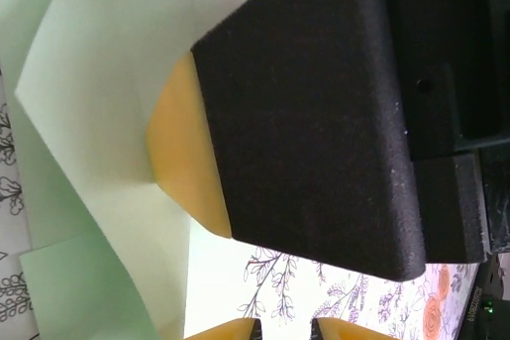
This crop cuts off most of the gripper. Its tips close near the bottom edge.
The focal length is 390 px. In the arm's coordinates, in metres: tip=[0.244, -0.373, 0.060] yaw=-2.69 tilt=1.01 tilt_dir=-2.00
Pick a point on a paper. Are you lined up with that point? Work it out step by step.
Paper: pixel (88, 336)
Spot straight below the gripper: (181, 314)
Error right in the image: about -0.027 m
Error up in the image: about -0.001 m
Image right, in the arm's axes = (cos(yaw), sin(yaw)) = (cos(-2.69), sin(-2.69)) = (-0.900, -0.436)
Image up, in the arm's axes = (-sin(yaw), cos(yaw)) = (0.436, -0.900)
Move = error right * image right + error up * image up = -0.027 * (-0.900, -0.436) + (-0.001) * (0.436, -0.900) = (0.024, 0.013) m
New position = tip + move = (0.244, -0.373) + (0.024, 0.013) = (0.268, -0.360) m
Distance to move = sqrt(0.024^2 + 0.013^2) = 0.027 m
Lined up (within 0.02 m)? 0.027 >= 0.02, so no
